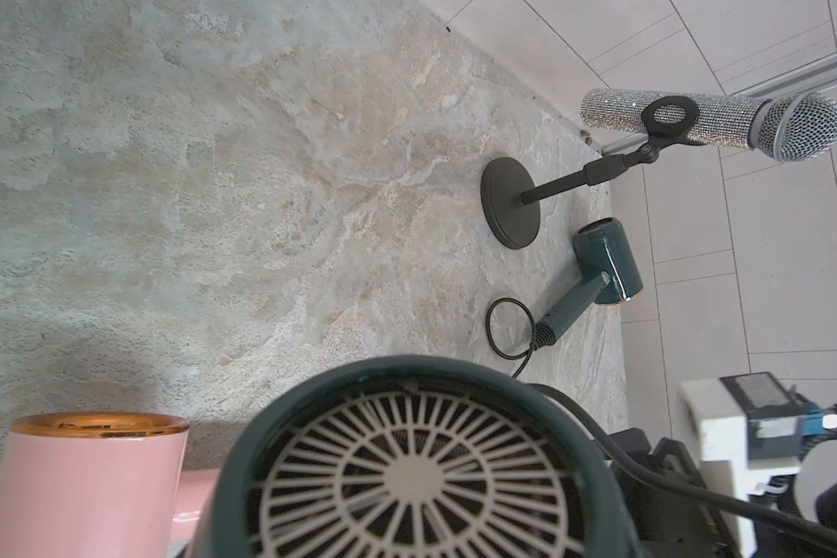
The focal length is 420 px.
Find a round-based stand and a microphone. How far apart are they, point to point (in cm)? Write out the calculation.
Round-based stand: pixel (511, 219), depth ≈ 53.5 cm
Microphone: pixel (789, 127), depth ≈ 33.8 cm
Difference across the image ≈ 18.6 cm
Depth difference = 53.5 - 33.8 = 19.7 cm
Total distance = √(difference across the image² + depth difference²) = √(18.6² + 19.7²) = 27.1 cm
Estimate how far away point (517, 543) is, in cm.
6.6
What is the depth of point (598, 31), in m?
0.573
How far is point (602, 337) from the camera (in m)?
0.685
